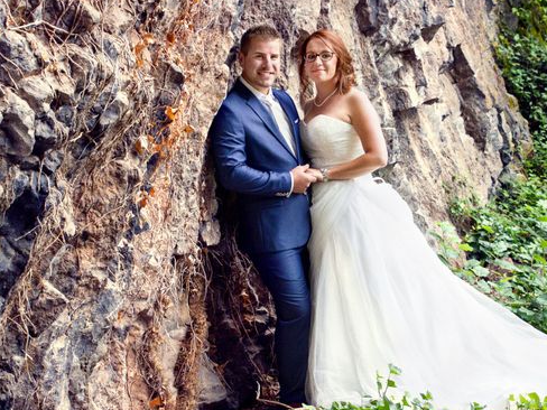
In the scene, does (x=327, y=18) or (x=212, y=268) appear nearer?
(x=212, y=268)

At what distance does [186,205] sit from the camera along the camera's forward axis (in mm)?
5111

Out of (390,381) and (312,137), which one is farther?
(312,137)

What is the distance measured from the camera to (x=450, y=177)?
8.94m

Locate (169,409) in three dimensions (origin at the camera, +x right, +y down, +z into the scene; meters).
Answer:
(-0.63, 1.25, 5.15)

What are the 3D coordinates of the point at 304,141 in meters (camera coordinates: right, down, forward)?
(0.21, -0.43, 5.63)

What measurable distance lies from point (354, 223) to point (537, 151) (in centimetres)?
654

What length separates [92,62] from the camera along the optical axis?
12.0 ft

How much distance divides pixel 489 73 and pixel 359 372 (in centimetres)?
687

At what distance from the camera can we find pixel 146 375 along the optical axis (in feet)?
16.5

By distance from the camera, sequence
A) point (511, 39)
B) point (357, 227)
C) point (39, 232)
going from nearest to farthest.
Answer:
point (39, 232)
point (357, 227)
point (511, 39)

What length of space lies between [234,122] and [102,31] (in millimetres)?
1395

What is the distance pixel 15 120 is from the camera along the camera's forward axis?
3.19 meters

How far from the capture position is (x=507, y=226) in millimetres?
8848

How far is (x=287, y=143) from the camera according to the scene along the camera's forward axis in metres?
5.38

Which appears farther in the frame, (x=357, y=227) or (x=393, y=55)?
(x=393, y=55)

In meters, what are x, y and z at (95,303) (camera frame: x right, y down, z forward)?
(-0.90, 0.50, 4.29)

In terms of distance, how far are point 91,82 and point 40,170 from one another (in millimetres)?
464

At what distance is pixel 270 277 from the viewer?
5.34 metres

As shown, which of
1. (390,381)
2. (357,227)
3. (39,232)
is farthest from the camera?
(357,227)

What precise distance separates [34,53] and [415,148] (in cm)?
566

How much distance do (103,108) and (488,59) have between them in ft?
27.5

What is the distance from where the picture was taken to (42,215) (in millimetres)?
3546
